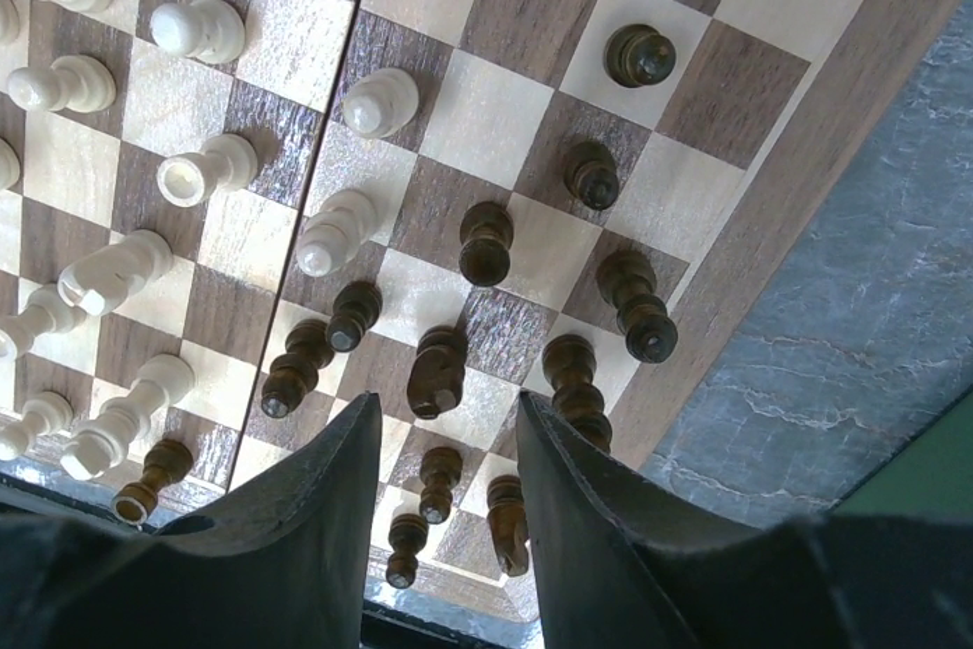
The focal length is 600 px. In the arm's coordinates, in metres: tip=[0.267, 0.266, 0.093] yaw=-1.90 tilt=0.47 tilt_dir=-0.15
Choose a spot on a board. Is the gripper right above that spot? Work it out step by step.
Board: at (731, 140)
Spot straight below the gripper: (464, 320)
Offset right in the picture ≈ 0.076 m
Offset up in the picture ≈ 0.058 m
Picture right, in the arm's axes = (cos(yaw), sin(yaw)) = (cos(-1.90), sin(-1.90)) = (-0.323, -0.946)
Picture up, in the arm's axes = (-sin(yaw), cos(yaw)) = (0.946, -0.323)
Move = offset right × picture right + offset up × picture up = 0.076 × (-0.323, -0.946) + 0.058 × (0.946, -0.323) = (0.030, -0.091) m
New position = tip + move = (0.267, 0.266) + (0.030, -0.091) = (0.297, 0.175) m
Length of the move = √(0.030² + (-0.091)²) = 0.096 m
Lined up (within 0.02 m)? 0.096 ≥ 0.02, so no
